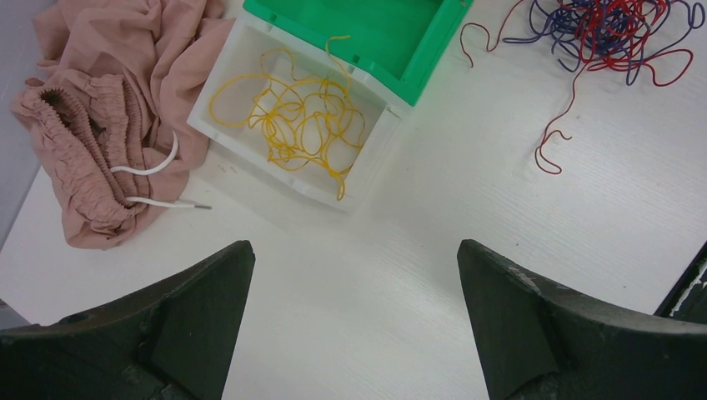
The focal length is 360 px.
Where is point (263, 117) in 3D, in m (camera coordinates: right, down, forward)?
(-0.106, -0.092, 0.398)

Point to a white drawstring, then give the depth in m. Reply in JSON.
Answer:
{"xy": [154, 169], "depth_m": 0.384}

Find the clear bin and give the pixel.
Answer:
(366,178)

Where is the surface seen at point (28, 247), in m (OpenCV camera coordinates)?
(-0.452, 0.064, 0.489)

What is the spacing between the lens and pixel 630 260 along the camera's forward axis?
0.336 m

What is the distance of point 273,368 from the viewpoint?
0.415 metres

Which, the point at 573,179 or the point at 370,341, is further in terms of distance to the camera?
the point at 370,341

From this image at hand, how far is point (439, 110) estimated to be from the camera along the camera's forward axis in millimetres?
372

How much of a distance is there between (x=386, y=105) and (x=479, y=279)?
243mm

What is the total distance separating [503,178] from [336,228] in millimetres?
182

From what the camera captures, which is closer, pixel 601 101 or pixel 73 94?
pixel 601 101

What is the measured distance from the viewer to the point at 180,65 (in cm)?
36.5

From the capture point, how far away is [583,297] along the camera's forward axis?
0.282 feet

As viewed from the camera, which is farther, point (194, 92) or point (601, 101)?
point (194, 92)

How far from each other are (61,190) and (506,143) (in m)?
0.473

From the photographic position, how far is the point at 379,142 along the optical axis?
34.7 cm

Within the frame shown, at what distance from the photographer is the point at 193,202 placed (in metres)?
0.434

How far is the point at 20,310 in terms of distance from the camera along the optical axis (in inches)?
19.41

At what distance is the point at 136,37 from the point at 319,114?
21.8 cm
